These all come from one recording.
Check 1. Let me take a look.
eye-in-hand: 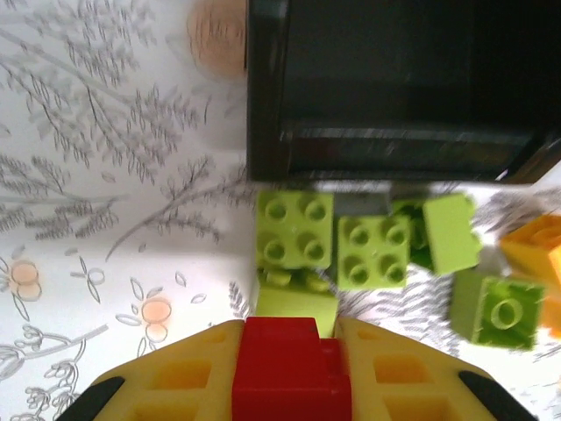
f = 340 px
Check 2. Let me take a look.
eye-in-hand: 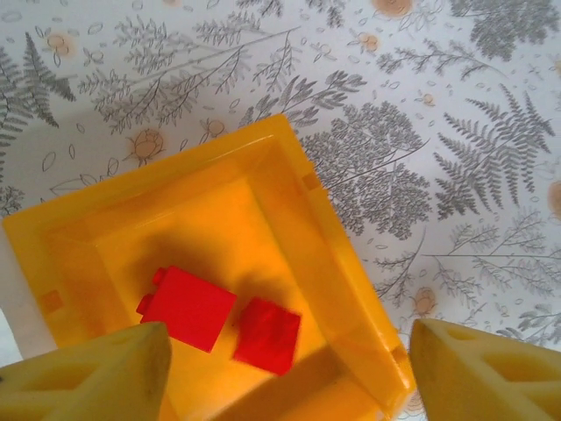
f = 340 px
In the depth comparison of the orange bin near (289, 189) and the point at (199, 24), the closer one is the orange bin near (289, 189).
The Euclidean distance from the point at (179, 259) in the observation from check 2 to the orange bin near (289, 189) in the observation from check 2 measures nine centimetres.
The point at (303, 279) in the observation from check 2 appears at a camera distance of twenty-one centimetres.
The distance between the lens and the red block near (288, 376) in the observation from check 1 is six centimetres.
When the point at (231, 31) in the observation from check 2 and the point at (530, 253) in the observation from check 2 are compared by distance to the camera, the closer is the point at (231, 31) in the observation from check 2.
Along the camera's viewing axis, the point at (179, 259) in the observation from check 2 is twenty-one centimetres out.
